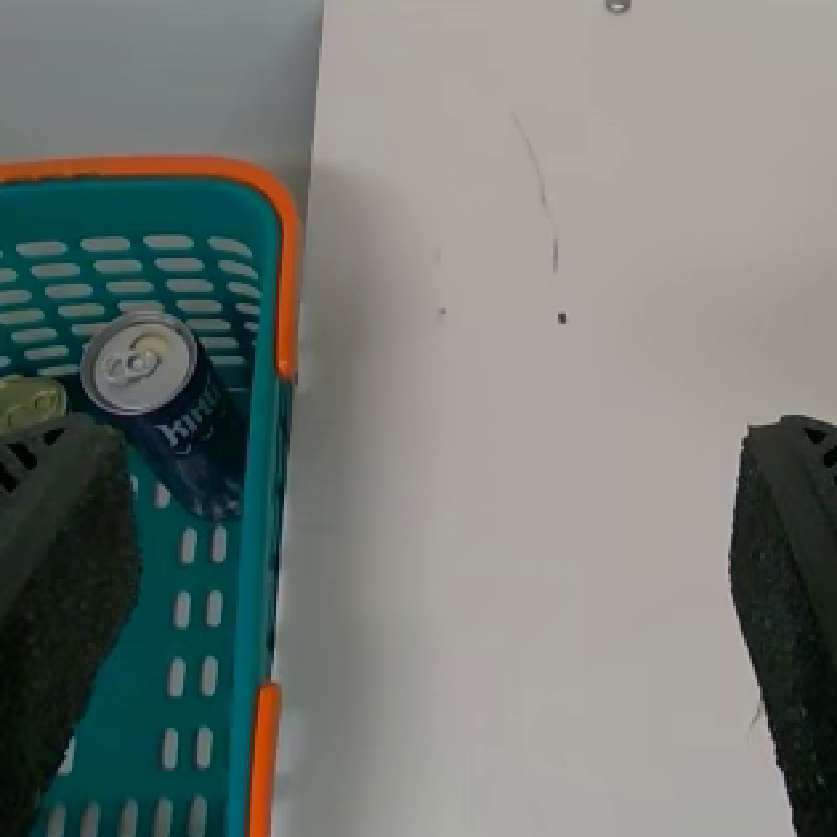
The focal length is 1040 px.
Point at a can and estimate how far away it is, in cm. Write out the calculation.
Location: (147, 373)
Edge pixels: (139, 448), (219, 378)
Size in the image = √((219 − 139)² + (448 − 378)²) = 106 px
Physical size ≈ 5.0 cm
Depth = focal length × physical size / size in the image = 1040 × 5.0 / 106 = 49.1 cm
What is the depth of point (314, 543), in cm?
45.7
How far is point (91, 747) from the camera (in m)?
0.55
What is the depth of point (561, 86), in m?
0.57
